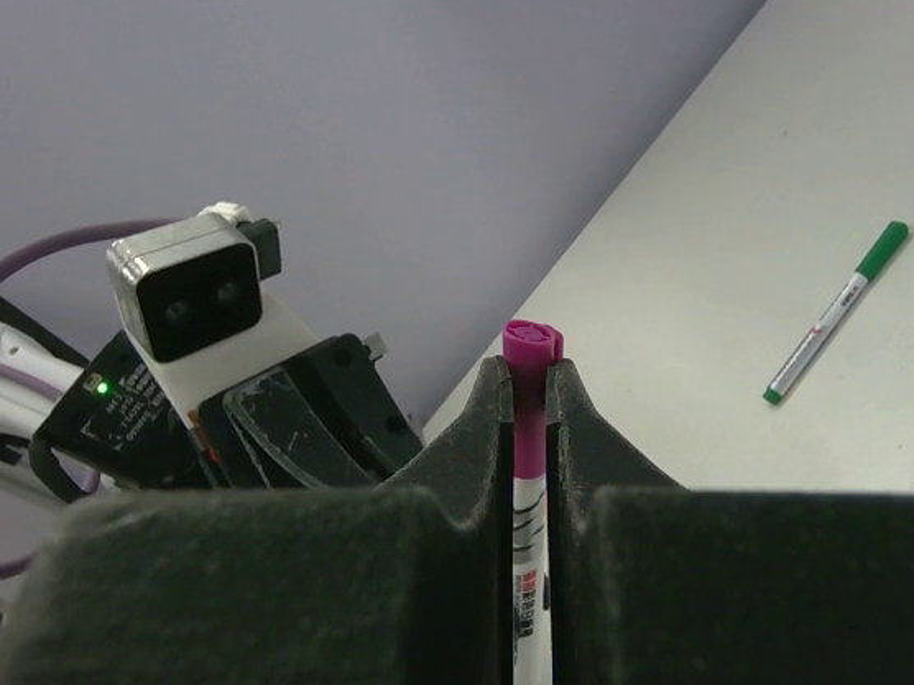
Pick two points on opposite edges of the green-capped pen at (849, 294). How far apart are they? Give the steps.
Real size ≈ 14.2 cm
Edge pixels: (769, 402), (903, 223)
Size in the image = √((903 - 769)² + (402 - 223)²) = 224 px
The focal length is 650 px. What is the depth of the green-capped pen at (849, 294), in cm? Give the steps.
Distance = focal length · real size / size in the image = 650 · 14.2 / 224 = 41.2 cm
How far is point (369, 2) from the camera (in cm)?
69.6
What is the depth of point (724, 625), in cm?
3.1
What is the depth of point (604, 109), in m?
0.805
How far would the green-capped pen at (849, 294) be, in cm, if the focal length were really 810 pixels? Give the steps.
Distance = focal length · real size / size in the image = 810 · 14.2 / 224 = 51.3 cm
